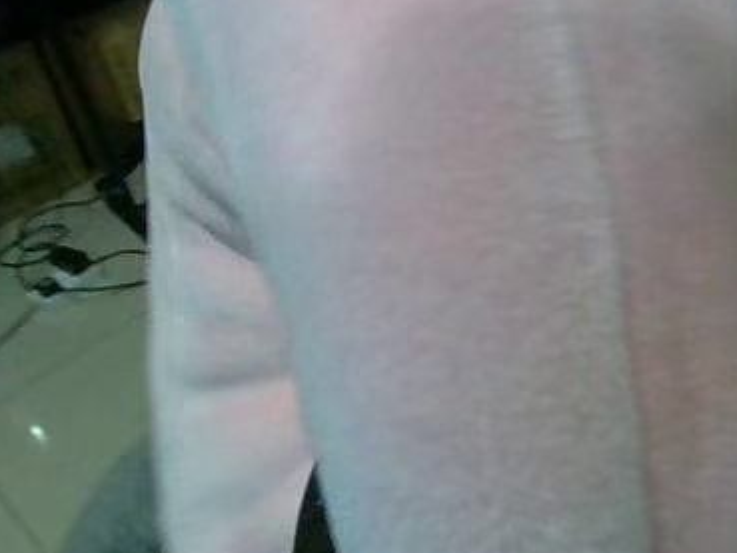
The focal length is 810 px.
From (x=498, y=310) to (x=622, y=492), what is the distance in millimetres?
17

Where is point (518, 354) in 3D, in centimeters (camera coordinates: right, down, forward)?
(1.1, 0.6, 6.1)

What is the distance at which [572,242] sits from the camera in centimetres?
6.0

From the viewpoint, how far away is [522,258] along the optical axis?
60 millimetres

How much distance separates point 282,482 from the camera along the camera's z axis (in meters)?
0.104

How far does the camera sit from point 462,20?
0.060 m

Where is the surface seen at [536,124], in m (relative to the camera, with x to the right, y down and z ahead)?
(0.013, -0.011, 0.059)

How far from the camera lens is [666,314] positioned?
6.2cm

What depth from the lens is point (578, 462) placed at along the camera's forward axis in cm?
6.1

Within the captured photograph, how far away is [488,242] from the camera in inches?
2.37

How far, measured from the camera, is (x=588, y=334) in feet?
0.199

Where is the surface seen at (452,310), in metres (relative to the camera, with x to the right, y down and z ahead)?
(0.006, 0.003, 0.062)

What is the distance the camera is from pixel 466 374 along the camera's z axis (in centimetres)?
6.2
